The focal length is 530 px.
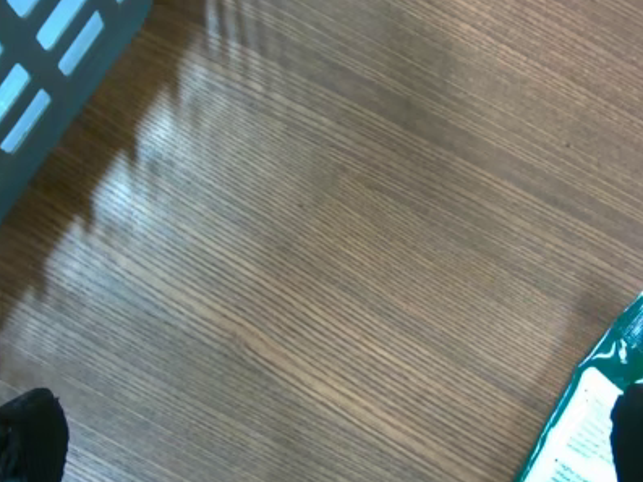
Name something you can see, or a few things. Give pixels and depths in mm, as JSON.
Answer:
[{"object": "green packet", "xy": [595, 424], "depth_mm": 236}]

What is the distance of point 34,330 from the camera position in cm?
23.7

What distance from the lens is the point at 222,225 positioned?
0.819ft

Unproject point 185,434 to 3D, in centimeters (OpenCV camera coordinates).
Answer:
(-6.0, 8.5, 23.5)

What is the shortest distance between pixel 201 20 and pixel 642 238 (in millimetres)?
250

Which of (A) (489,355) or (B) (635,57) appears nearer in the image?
(A) (489,355)

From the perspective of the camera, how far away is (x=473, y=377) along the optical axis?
24.6cm

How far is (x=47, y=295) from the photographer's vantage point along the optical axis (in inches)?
9.45

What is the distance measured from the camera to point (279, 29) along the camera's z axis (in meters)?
0.267

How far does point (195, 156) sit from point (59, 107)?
2.39 inches

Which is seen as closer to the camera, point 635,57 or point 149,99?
point 149,99

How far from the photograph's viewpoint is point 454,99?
26.7 cm

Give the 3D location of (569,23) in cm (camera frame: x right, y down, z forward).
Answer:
(13.5, -11.9, 27.8)

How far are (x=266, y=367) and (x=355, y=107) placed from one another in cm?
13.3

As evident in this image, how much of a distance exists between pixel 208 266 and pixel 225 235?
16 mm

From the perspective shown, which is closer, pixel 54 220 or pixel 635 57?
pixel 54 220

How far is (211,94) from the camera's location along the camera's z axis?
25.9cm

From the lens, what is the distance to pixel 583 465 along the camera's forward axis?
0.233m
